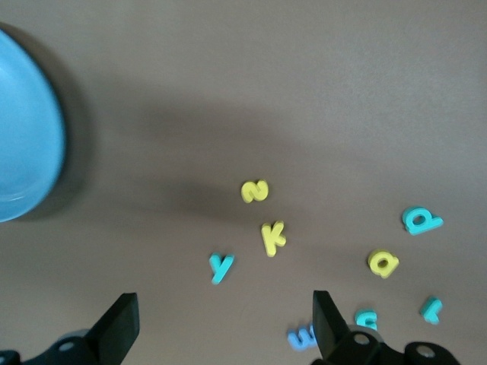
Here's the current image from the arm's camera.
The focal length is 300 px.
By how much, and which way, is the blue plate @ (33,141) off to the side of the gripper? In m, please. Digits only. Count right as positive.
-0.199
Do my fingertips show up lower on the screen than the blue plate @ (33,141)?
yes
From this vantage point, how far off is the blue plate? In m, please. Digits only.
0.288
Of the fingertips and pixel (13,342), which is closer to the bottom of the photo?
pixel (13,342)
